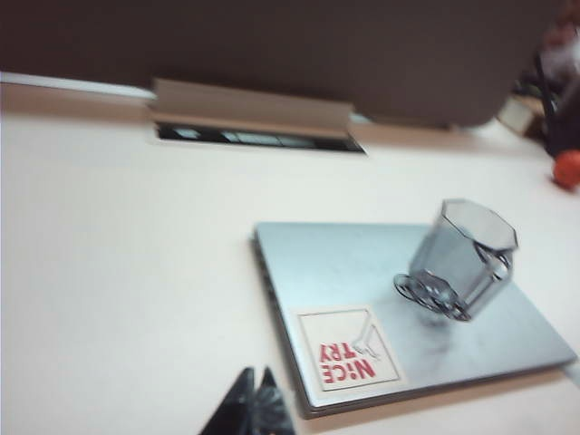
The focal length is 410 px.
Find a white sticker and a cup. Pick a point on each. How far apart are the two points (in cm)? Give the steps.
White sticker: at (351, 352), depth ≈ 37.4 cm
Cup: at (462, 263), depth ≈ 39.8 cm
Offset across the image ≈ 13.6 cm
Depth offset = 39.8 - 37.4 = 2.4 cm
Straight-line distance = √(offset across the image² + depth offset²) = √(13.6² + 2.4²) = 13.8 cm
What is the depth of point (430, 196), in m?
0.703
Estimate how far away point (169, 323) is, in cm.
37.2
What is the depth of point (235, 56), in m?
0.684
